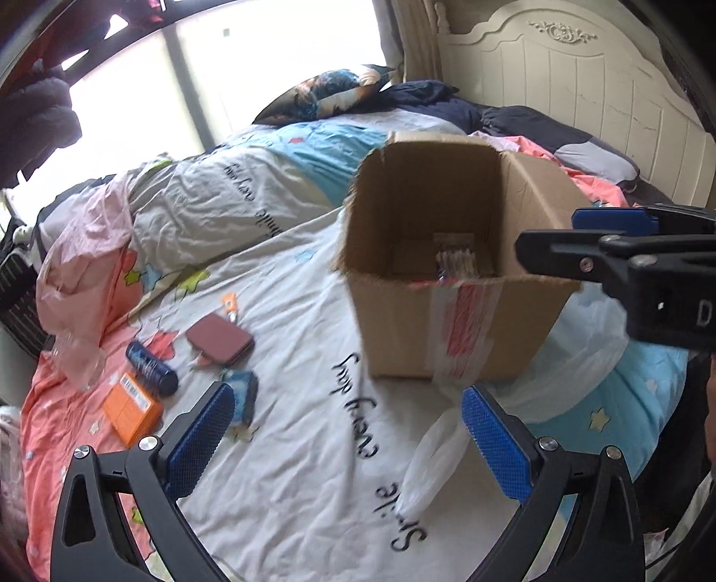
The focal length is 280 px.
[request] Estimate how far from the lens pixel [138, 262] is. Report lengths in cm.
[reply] 41.8 centimeters
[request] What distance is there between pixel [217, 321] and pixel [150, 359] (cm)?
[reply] 11.8 centimeters
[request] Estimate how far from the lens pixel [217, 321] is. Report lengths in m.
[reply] 0.350 meters
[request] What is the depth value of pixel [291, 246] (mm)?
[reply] 453 millimeters
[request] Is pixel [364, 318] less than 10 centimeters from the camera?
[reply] No
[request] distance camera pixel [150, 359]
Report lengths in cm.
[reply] 30.8 centimeters
